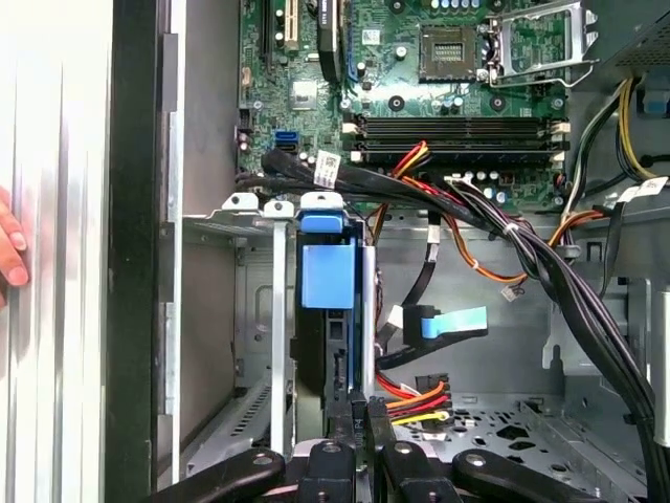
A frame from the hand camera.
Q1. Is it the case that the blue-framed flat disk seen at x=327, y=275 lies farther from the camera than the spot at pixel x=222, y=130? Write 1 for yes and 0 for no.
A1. 0

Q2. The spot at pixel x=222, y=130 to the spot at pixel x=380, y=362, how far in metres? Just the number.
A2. 0.186

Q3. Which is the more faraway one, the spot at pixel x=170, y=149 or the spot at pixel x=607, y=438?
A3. spot at pixel x=607, y=438

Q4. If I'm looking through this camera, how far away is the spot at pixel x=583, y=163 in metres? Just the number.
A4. 0.300

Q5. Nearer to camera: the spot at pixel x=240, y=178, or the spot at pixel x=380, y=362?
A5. spot at pixel x=380, y=362

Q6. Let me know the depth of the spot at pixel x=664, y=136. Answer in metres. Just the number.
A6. 0.309

